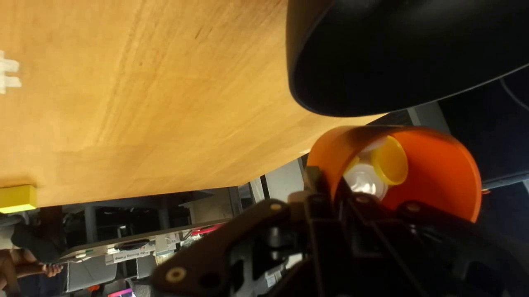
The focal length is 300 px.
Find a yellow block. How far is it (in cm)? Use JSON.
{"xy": [17, 196], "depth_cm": 38.2}
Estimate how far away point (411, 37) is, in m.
0.204
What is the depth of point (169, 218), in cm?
276.2
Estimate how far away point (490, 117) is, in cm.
156.0
